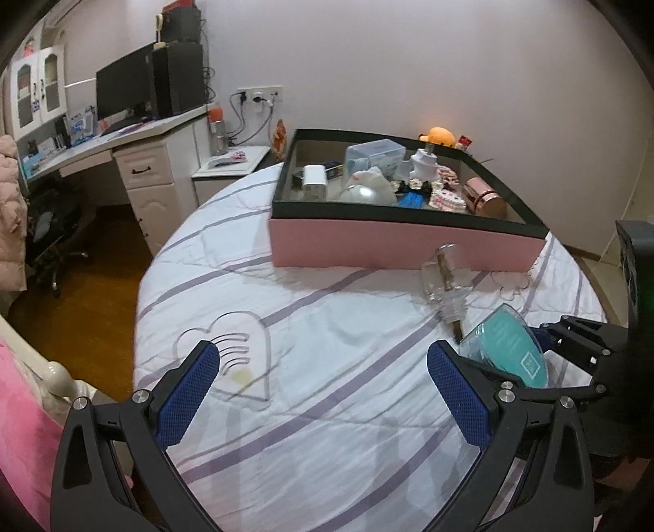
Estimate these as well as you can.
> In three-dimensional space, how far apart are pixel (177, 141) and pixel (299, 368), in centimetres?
Looks like 108.5 centimetres.
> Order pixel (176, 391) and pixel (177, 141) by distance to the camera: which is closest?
It's pixel (176, 391).
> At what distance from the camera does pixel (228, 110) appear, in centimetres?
111.3 centimetres from the camera.
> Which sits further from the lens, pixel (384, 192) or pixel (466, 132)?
Pixel (466, 132), by depth.
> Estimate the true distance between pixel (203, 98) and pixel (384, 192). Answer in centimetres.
Roughly 129.5 centimetres in a straight line.
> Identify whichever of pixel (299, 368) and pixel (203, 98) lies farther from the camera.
Farther: pixel (203, 98)
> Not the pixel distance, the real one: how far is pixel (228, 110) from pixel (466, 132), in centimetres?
I get 134.1 centimetres.
